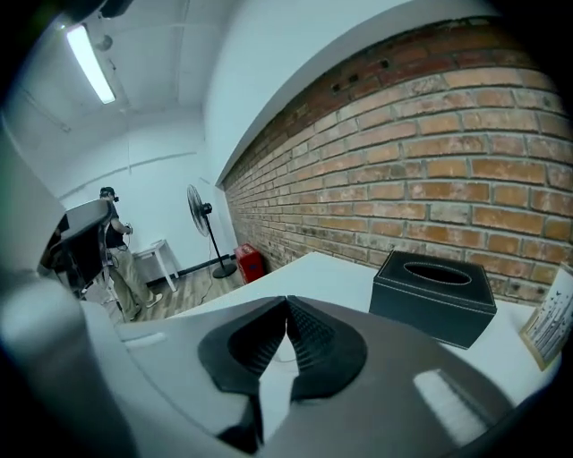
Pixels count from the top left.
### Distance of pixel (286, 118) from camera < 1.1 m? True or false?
True

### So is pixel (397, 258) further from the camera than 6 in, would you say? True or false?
True

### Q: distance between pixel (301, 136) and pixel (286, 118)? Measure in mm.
Roughly 168 mm in a straight line.

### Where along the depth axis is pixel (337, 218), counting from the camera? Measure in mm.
Pixel (337, 218) sits about 572 mm away.

